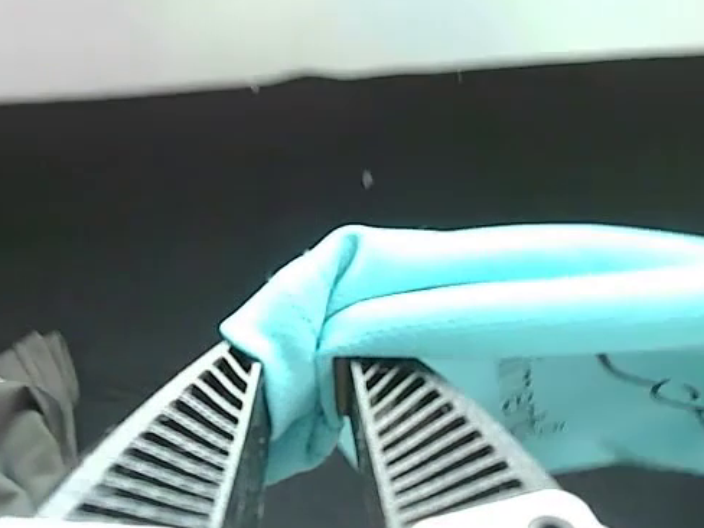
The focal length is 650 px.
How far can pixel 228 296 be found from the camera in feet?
1.76

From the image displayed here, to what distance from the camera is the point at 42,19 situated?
22.88 inches

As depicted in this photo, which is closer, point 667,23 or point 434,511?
point 434,511

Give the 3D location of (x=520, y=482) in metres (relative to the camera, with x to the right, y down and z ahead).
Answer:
(0.022, 0.029, 0.087)

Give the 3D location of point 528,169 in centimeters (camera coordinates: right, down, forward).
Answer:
(15.0, -8.0, 55.0)

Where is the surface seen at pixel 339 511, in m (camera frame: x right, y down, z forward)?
(-0.008, 0.159, 0.430)

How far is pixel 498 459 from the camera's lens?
3.52 inches

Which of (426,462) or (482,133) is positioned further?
(482,133)

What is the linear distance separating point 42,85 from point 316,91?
0.866 ft

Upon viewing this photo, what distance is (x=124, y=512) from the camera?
0.08m

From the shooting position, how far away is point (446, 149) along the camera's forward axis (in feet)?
1.88

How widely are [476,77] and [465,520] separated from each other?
22.29 inches

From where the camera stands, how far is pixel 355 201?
1.852 ft

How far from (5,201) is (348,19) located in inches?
14.40

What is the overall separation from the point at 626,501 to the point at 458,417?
0.35 metres

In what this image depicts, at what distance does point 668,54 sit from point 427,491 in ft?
1.92

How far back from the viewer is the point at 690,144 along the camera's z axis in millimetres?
534

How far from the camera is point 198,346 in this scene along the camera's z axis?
0.51 m

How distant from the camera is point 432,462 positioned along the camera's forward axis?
0.299 ft

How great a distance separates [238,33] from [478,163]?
240 millimetres

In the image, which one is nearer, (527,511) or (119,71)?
(527,511)
